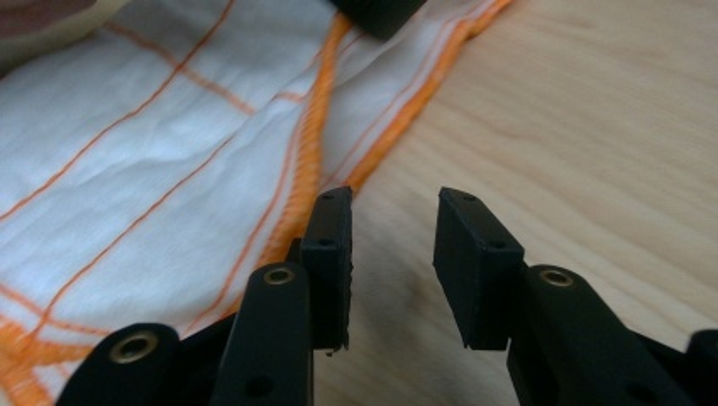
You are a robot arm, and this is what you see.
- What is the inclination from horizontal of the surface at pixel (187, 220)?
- 2 degrees
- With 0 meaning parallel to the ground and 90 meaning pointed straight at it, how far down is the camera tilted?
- 61 degrees
